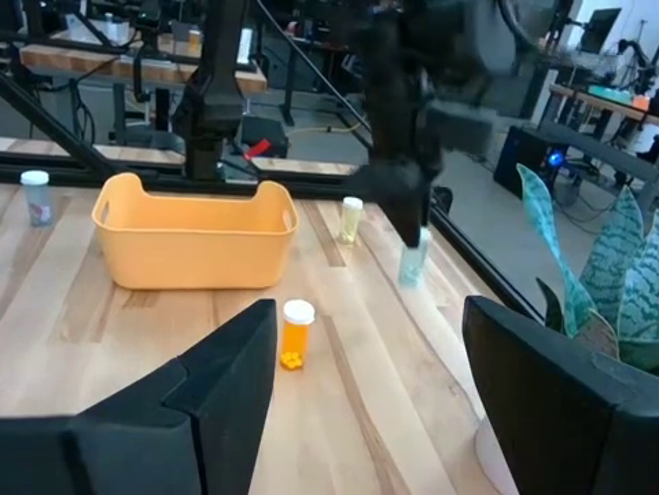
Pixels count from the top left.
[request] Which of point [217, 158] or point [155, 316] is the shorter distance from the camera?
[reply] point [155, 316]
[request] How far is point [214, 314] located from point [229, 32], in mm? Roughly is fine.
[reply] 365
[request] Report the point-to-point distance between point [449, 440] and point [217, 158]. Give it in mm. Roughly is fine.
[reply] 509
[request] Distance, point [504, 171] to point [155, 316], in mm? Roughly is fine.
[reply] 3634
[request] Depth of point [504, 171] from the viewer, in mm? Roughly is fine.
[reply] 3623
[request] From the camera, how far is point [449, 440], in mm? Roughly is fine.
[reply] 358
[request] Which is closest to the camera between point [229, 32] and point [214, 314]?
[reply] point [214, 314]
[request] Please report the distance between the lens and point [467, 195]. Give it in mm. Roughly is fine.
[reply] 3330
